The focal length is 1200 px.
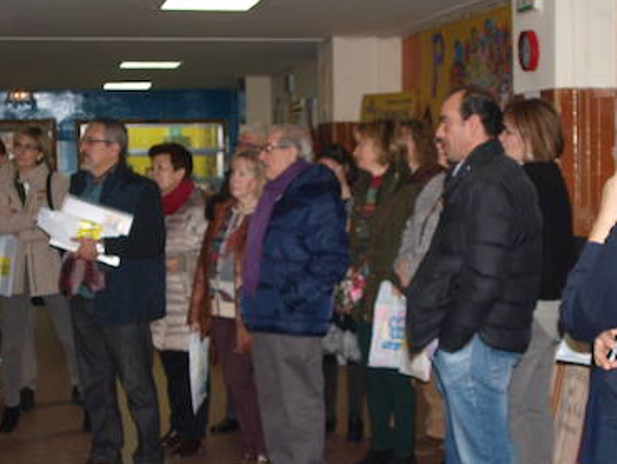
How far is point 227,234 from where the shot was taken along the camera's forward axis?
5551 mm

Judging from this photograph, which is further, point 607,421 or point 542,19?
point 542,19

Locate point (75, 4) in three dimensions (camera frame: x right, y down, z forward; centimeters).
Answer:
(-151, -148, 802)

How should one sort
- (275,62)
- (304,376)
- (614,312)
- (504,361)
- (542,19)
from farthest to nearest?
(275,62) > (542,19) > (304,376) > (504,361) > (614,312)

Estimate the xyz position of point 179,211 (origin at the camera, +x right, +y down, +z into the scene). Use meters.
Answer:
(-0.64, -0.10, 5.98)

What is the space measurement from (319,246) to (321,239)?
28 millimetres

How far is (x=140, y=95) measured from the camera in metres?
18.0

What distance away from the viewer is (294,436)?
4.99 meters

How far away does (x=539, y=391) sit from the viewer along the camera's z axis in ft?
15.0

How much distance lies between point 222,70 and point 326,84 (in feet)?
11.4

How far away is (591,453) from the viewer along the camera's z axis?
2.45 metres

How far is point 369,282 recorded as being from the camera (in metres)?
5.18

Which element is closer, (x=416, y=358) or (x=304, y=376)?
(x=416, y=358)

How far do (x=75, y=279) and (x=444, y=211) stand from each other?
208cm

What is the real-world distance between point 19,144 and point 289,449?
108 inches

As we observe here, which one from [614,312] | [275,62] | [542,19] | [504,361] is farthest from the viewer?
[275,62]

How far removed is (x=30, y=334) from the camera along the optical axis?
7.16 meters

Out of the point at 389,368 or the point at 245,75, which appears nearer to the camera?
the point at 389,368

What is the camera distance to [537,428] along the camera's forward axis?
4590 millimetres

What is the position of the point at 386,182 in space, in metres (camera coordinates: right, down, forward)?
(0.35, -0.22, 5.38)

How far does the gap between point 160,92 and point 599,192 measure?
12.7 metres

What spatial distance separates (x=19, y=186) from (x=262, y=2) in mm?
2156

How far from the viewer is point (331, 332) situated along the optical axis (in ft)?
20.2
